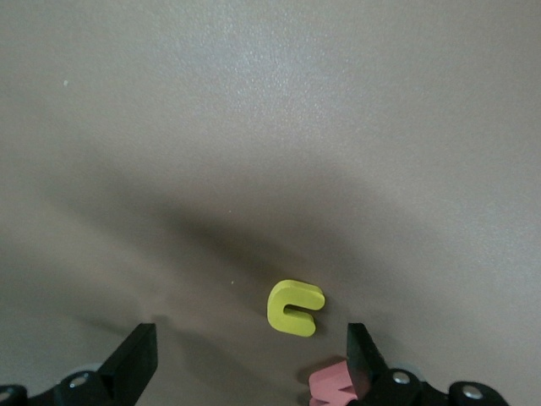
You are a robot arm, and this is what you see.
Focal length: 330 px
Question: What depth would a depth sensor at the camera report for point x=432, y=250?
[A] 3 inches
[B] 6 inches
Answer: B

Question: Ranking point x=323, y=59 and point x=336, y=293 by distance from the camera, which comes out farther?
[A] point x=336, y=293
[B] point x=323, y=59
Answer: A

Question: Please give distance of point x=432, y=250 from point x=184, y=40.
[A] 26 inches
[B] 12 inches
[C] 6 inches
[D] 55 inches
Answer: C

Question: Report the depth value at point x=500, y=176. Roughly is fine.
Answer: 6 inches

